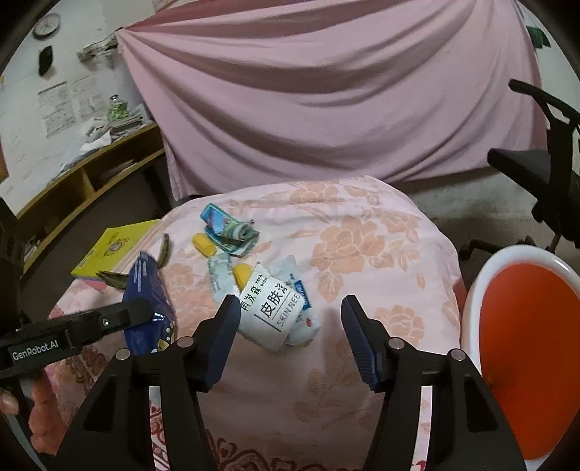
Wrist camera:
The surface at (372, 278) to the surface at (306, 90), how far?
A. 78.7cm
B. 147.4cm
A
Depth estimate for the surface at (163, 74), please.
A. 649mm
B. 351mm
A
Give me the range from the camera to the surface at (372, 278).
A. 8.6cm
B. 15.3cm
B
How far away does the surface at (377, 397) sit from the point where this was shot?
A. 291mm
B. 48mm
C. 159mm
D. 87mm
D
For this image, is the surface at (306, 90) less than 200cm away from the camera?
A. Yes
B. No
A
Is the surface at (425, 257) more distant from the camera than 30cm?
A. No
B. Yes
A
